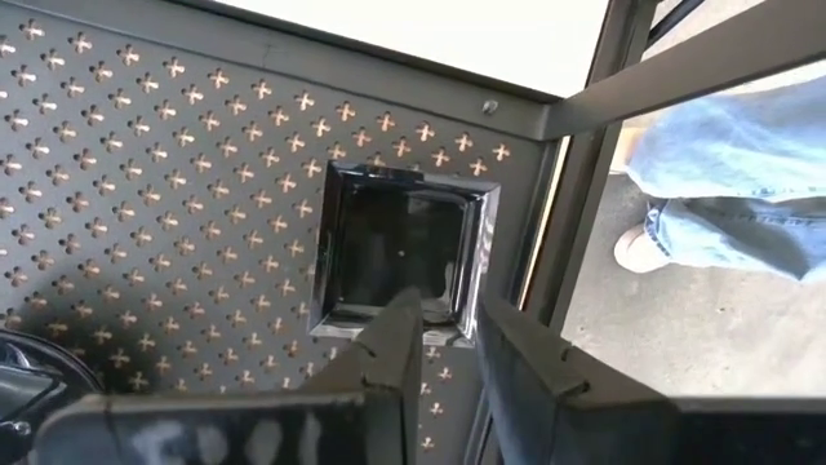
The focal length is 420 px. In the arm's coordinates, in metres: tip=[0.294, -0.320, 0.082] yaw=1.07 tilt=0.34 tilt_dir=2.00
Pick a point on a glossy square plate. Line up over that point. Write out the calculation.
Glossy square plate: at (402, 264)
Where the gripper would land: (410, 271)
Offset right in the image: about -0.004 m
Offset up in the image: about 0.003 m
Image right, in the arm's axes = (cos(yaw), sin(yaw)) = (cos(1.07), sin(1.07)) = (0.480, 0.877)
Image up, in the arm's axes = (-sin(yaw), cos(yaw)) = (-0.877, 0.480)
Move = offset right * image right + offset up * image up = -0.004 * (0.480, 0.877) + 0.003 * (-0.877, 0.480) = (-0.005, -0.002) m
Goal = tip + move = (0.294, -0.320) + (-0.005, -0.002) = (0.289, -0.322) m
Distance to move = sqrt((-0.005)^2 + (-0.002)^2) = 0.005 m
Lined up before moving (within 0.02 m)? 0.005 < 0.02, so yes
